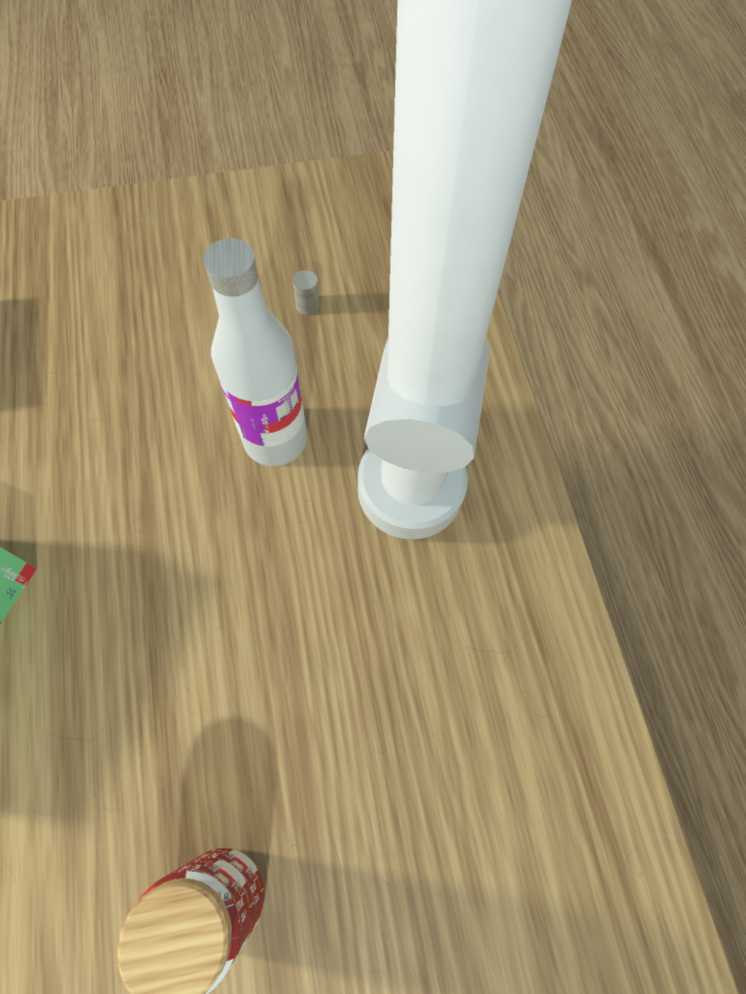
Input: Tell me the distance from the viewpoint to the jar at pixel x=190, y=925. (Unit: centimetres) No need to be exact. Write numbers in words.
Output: Thirty-four centimetres.
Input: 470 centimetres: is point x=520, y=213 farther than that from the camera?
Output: Nope.
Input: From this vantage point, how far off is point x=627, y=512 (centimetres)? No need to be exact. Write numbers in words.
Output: One hundred fifty-six centimetres.
